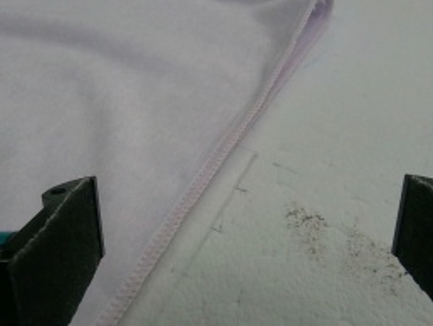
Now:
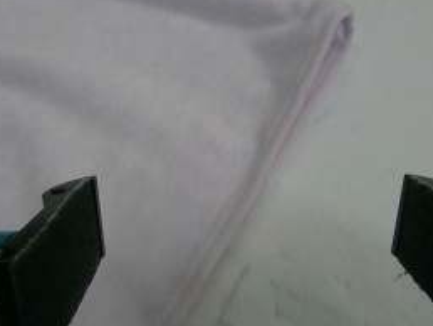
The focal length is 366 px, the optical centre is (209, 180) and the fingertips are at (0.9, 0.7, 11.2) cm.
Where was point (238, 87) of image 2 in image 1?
[246, 42]
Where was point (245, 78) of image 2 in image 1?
[251, 36]
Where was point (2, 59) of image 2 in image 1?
[60, 25]
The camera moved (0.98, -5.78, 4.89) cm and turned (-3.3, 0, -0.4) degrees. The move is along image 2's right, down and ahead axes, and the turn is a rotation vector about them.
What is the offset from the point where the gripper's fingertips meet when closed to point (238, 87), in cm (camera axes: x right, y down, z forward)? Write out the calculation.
In image 1: (246, 42)
Lens distortion: small
With the camera's turn undone = (246, 42) rotated by (3.3, 0, 0.4) degrees = (248, 18)
Parallax in y = 18 - 87 = -69 px
Pixels from centre = 18 - 180 = -162 px
Depth = (focal length × move down - pixels from centre × move ahead) / parallax = (366 × (-5.78) - (-162) × 4.89) / (-69) = (-2115.48 - (-792.18)) / (-69) = -1323.3 / (-69) = 19.2 cm
Right of the camera = (x - centre x) × depth / focal length = (238 - 209) × 19.2 / 366 = 1.5 cm
Down from the camera = (y - centre y) × depth / focal length = (87 - 180) × 19.2 / 366 = -4.9 cm
From the fingertips = (right, down, depth) - fingertips = (1.5, -4.9, 19.2) - (0.9, 0.7, 11.2) = (0.6, -5.6, 8.0) cm
Between the fingers? no
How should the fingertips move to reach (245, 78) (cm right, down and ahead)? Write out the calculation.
In image 1: (251, 36)
Lens distortion: small
With the camera's turn undone = (251, 36) rotated by (3.3, 0, 0.4) degrees = (253, 11)
Parallax in y = 11 - 78 = -67 px
Pixels from centre = 11 - 180 = -169 px
Depth = (focal length × move down - pixels from centre × move ahead) / parallax = (366 × (-5.78) - (-169) × 4.89) / (-67) = (-2115.48 - (-826.41)) / (-67) = -1289.07 / (-67) = 19.2 cm
Right of the camera = (x - centre x) × depth / focal length = (245 - 209) × 19.2 / 366 = 1.9 cm
Down from the camera = (y - centre y) × depth / focal length = (78 - 180) × 19.2 / 366 = -5.4 cm
From the fingertips = (right, down, depth) - fingertips = (1.9, -5.4, 19.2) - (0.9, 0.7, 11.2) = (1.0, -6.1, 8.0) cm
Between the fingers? no
